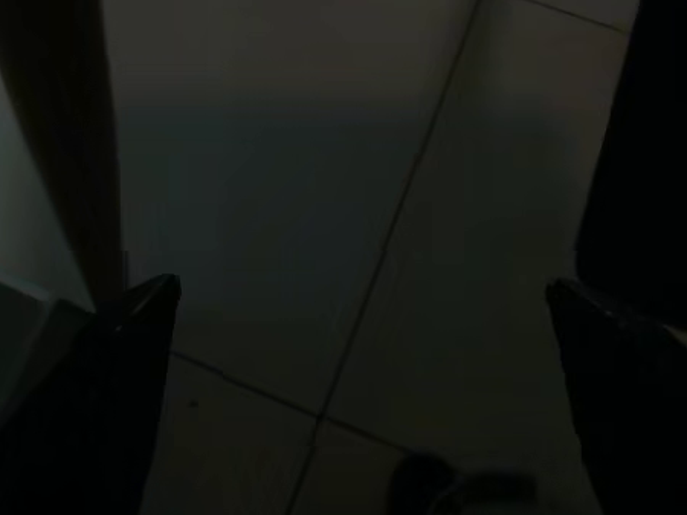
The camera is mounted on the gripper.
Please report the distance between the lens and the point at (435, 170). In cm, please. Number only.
75.2

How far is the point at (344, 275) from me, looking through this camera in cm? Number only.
71.2

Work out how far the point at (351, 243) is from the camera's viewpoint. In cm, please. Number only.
72.2

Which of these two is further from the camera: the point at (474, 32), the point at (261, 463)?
point at (474, 32)

